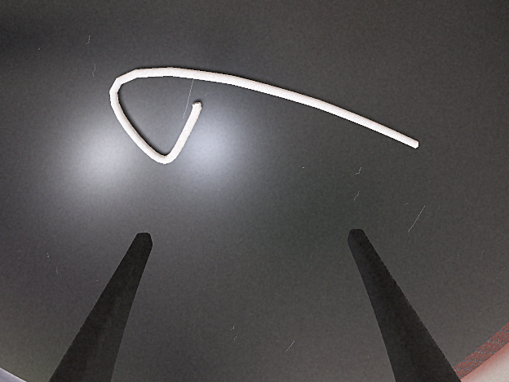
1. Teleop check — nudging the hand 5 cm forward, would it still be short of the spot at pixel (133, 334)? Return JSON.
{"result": true}
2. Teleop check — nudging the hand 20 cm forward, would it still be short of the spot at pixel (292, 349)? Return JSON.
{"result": false}
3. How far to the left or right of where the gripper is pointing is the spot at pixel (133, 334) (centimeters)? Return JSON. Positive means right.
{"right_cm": -15.5}
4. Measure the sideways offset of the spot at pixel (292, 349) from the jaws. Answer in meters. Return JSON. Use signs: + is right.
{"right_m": 0.059}
